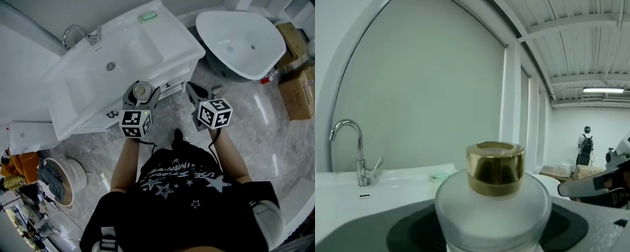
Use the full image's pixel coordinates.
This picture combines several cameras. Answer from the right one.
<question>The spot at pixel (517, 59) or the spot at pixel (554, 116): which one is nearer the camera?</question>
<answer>spot at pixel (517, 59)</answer>
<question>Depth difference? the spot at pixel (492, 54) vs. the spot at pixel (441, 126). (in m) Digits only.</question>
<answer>0.53</answer>
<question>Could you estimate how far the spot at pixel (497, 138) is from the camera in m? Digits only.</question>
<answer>1.37</answer>
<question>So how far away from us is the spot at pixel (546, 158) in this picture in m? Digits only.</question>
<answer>2.94</answer>
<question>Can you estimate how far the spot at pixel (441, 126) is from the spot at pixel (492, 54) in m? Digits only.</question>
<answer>1.23</answer>
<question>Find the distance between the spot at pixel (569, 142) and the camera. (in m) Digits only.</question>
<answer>2.96</answer>
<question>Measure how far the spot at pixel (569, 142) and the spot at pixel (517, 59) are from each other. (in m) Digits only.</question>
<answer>3.49</answer>
